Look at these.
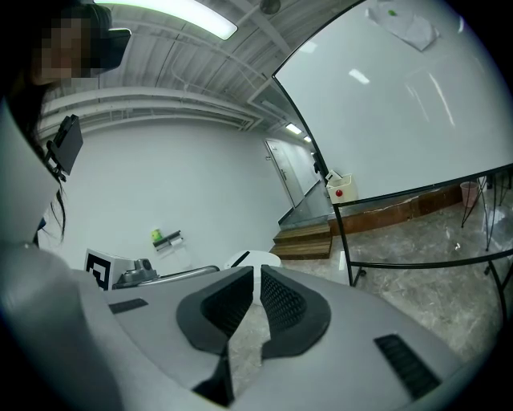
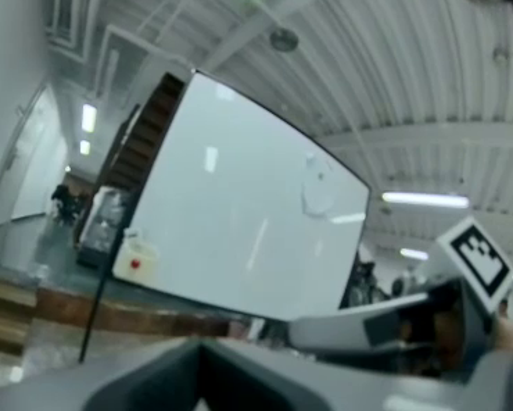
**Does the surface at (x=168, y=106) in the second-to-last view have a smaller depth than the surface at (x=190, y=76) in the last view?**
No

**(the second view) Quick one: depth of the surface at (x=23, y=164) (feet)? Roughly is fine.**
6

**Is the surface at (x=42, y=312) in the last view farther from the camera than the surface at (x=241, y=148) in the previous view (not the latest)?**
No

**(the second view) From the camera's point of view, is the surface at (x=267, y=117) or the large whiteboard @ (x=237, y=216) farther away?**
surface at (x=267, y=117)

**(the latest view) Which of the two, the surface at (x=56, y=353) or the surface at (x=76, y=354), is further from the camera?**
surface at (x=76, y=354)

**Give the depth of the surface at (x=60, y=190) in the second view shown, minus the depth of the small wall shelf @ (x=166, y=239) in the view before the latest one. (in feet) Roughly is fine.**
10

